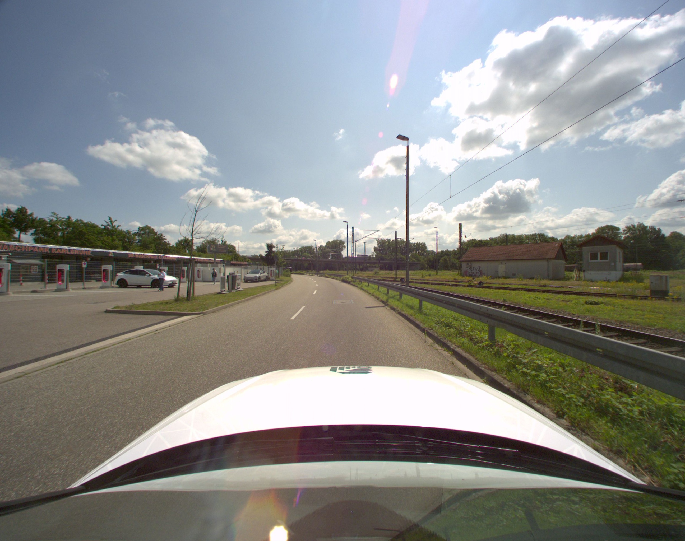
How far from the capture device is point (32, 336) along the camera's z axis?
6.19 metres

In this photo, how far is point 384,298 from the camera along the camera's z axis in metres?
11.8

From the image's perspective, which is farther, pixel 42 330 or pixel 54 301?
pixel 54 301

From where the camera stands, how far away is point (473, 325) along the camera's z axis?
20.2 feet

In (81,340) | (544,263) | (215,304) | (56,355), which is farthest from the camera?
(544,263)

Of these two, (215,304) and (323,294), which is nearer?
(215,304)

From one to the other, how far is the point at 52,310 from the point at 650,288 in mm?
32285

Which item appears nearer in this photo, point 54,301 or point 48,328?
point 48,328

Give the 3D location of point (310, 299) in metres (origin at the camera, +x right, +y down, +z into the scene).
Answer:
(-2.00, 1.64, 13.81)

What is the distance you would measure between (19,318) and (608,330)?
58.9ft

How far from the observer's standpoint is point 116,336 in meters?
6.37

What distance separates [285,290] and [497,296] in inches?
611

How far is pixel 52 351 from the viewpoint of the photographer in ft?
17.0

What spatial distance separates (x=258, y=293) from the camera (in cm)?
1726

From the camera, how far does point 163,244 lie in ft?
256

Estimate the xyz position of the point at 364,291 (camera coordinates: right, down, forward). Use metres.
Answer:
(1.21, 1.57, 18.08)

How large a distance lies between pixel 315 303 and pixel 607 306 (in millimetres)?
12332

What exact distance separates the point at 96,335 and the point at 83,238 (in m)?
71.1

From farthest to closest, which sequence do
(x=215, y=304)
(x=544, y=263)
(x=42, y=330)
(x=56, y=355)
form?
(x=544, y=263) → (x=215, y=304) → (x=42, y=330) → (x=56, y=355)

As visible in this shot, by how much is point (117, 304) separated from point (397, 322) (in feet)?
42.5

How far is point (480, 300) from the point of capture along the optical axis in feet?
44.9

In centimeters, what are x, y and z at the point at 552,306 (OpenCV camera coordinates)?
(873, 155, 1088)

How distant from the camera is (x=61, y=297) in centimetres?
1437
